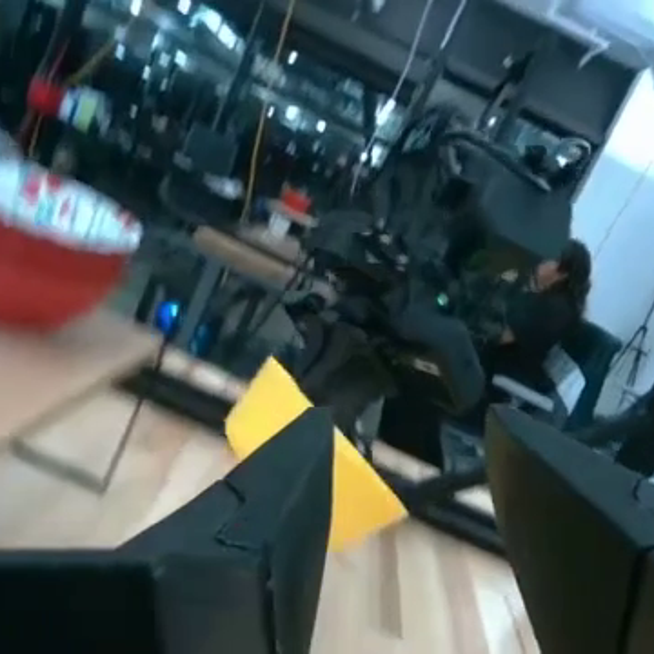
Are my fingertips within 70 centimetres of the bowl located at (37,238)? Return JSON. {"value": true}
